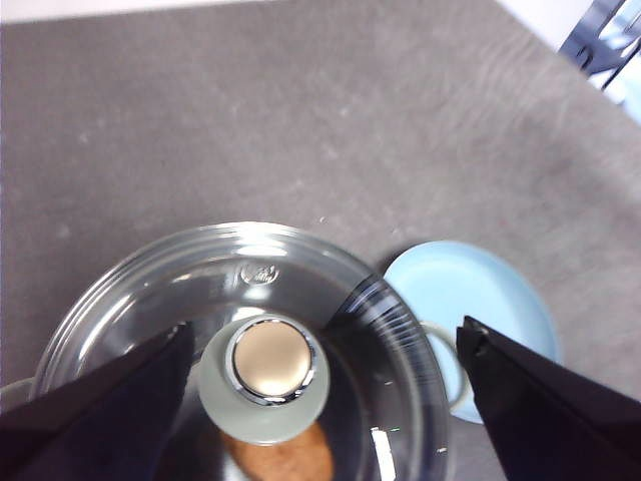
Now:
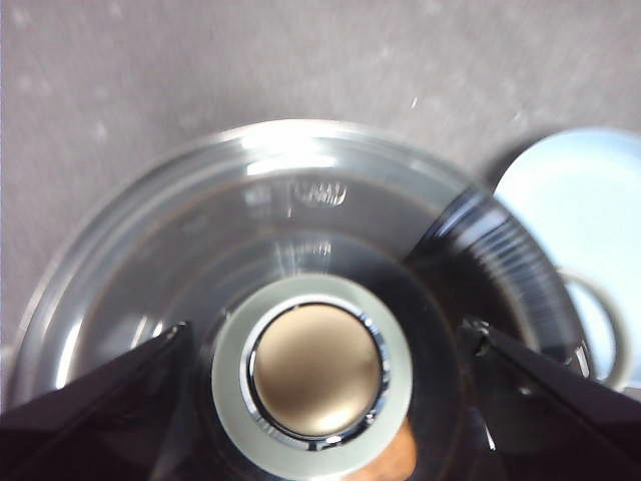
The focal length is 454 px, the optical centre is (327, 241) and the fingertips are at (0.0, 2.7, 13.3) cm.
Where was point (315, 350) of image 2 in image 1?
[272, 347]
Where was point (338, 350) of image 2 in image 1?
[286, 348]
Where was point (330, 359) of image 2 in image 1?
[281, 352]
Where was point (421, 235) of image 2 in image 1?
[335, 310]
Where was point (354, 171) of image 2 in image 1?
[288, 257]
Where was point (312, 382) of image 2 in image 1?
[270, 365]
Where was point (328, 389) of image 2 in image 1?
[279, 369]
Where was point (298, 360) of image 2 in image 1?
[262, 352]
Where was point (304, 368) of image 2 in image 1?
[265, 356]
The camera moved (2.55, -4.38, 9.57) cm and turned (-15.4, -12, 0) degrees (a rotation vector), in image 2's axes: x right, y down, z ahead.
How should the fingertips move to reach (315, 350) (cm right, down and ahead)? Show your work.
Match in image 1: (272, 347)
Lens distortion: small
Without the rotation = (272, 347) rotated by (15.4, 12, 0) degrees = (368, 223)
Parallax in y = 223 - 350 = -127 px
Pixels from centre = 223 - 241 = -18 px
Depth = (focal length * move down - pixels from centre * move ahead) / parallax = (454 * (-4.38) - (-18) * 9.57) / (-127) = (-1988.52 - (-172.26)) / (-127) = -1816.26 / (-127) = 14.3 cm
Right of the camera = (x - centre x) * depth / focal length = (315 - 327) * 14.3 / 454 = -0.4 cm
Down from the camera = (y - centre y) * depth / focal length = (350 - 241) * 14.3 / 454 = 3.4 cm
Offset = (right, down, depth) - fingertips = (-0.4, 3.4, 14.3) - (0.0, 2.7, 13.3) = (-0.4, 0.7, 1.0) cm
Between the fingers? maybe
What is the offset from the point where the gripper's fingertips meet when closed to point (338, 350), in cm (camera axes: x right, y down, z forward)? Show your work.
Match in image 1: (286, 348)
Lens distortion: small
Without the rotation = (286, 348) rotated by (15.4, 12, 0) degrees = (382, 224)
Parallax in y = 224 - 350 = -126 px
Pixels from centre = 224 - 241 = -17 px
Depth = (focal length * move down - pixels from centre * move ahead) / parallax = (454 * (-4.38) - (-17) * 9.57) / (-126) = (-1988.52 - (-162.69)) / (-126) = -1825.83 / (-126) = 14.5 cm
Right of the camera = (x - centre x) * depth / focal length = (338 - 327) * 14.5 / 454 = 0.4 cm
Down from the camera = (y - centre y) * depth / focal length = (350 - 241) * 14.5 / 454 = 3.5 cm
Offset = (right, down, depth) - fingertips = (0.4, 3.5, 14.5) - (0.0, 2.7, 13.3) = (0.4, 0.8, 1.2) cm
Between the fingers? maybe
